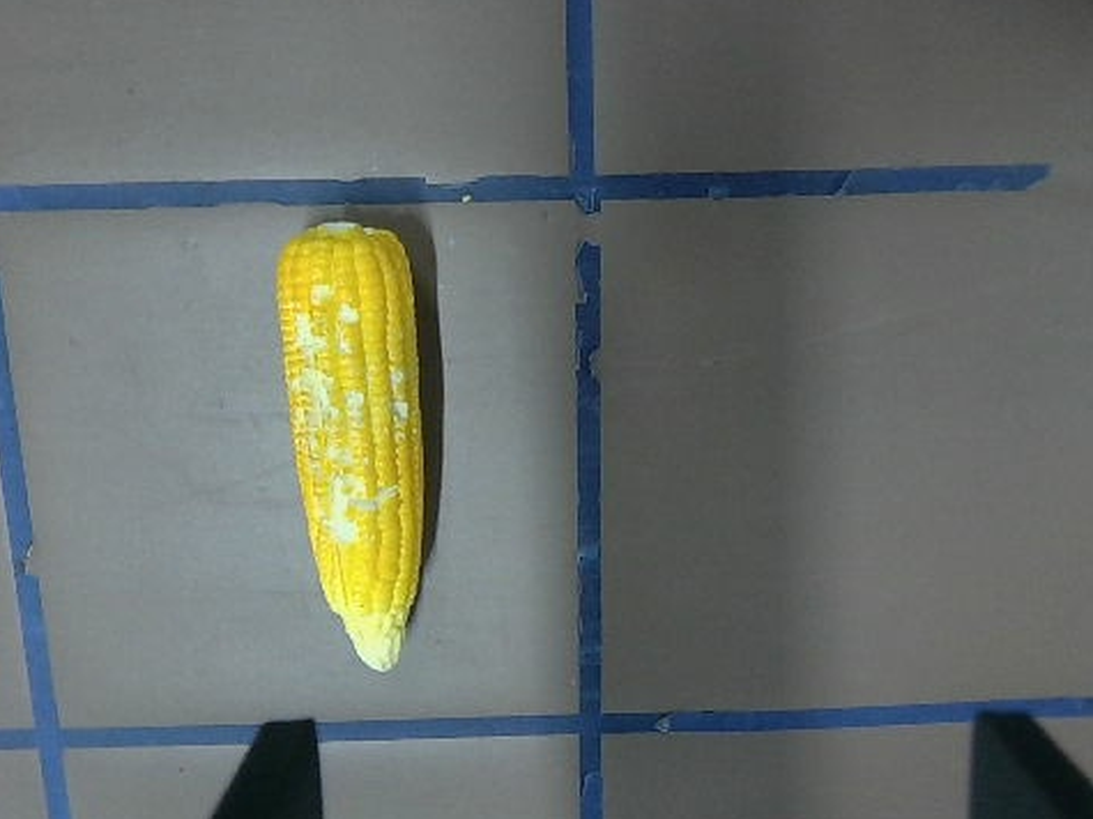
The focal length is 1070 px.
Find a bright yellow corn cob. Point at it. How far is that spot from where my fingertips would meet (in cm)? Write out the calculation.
Where the fingertips would meet: at (636, 741), depth: about 16.0 cm
Bright yellow corn cob: at (346, 295), depth: about 38.0 cm
Ahead = object depth - fingertip depth = 38.0 - 16.0 = 22.0 cm
Right of the fingertips: about -8.6 cm
Down from the fingertips: about -8.0 cm
Straight-line distance = sqrt(ahead^2 + right^2 + down^2) = sqrt(22.0^2 + (-8.6)^2 + (-8.0)^2) = 24.9 cm
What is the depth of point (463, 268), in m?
0.428
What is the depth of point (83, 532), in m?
0.450
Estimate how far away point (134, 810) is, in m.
0.483
